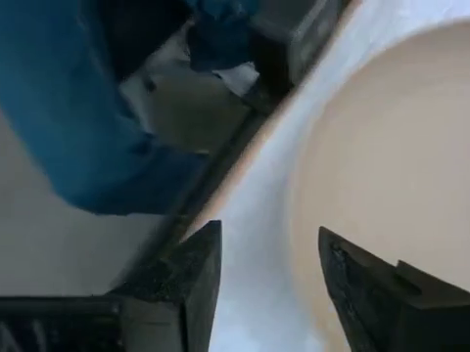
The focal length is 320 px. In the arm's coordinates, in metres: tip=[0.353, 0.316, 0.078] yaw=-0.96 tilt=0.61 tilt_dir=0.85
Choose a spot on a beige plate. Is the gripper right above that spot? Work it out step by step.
Beige plate: pixel (420, 180)
Spot straight below the gripper: (273, 238)
Gap right in the picture ≈ 0.079 m
Gap up in the picture ≈ 0.030 m
Picture right, in the arm's axes = (cos(yaw), sin(yaw)) = (cos(-0.96), sin(-0.96)) = (0.574, -0.819)
Picture up, in the arm's axes = (-sin(yaw), cos(yaw)) = (0.819, 0.574)
Move = gap right * picture right + gap up * picture up = 0.079 * (0.574, -0.819) + 0.030 * (0.819, 0.574) = (0.070, -0.047) m
Goal = tip + move = (0.353, 0.316) + (0.070, -0.047) = (0.423, 0.269) m
Distance to move = sqrt(0.070^2 + (-0.047)^2) = 0.084 m
Lined up (within 0.02 m)? 0.084 >= 0.02, so no
